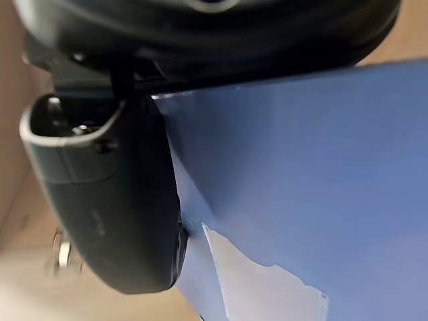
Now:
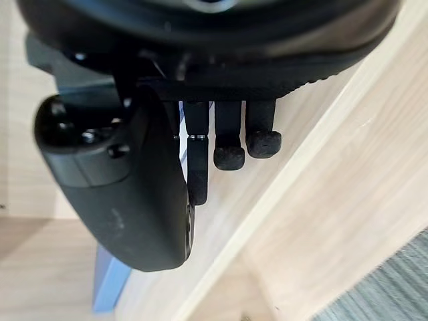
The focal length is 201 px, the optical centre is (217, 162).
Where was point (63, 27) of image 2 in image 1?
on the gripper
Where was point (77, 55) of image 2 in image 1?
on the gripper
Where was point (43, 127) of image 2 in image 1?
on the gripper
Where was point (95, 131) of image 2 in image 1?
on the gripper
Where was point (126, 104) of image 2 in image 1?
on the gripper
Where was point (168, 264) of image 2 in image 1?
on the gripper
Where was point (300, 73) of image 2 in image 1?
on the gripper
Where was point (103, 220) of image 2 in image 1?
on the gripper
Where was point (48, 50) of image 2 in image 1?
on the gripper
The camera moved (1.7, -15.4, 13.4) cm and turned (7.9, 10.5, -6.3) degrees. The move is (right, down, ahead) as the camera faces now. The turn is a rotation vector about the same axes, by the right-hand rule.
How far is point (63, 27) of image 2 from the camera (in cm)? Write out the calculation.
Match in image 1: it moves with the camera, so can't triangulate
Estimated depth ≈ 4.0 cm
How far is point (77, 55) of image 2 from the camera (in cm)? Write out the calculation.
Match in image 1: it moves with the camera, so can't triangulate
Estimated depth ≈ 4.5 cm
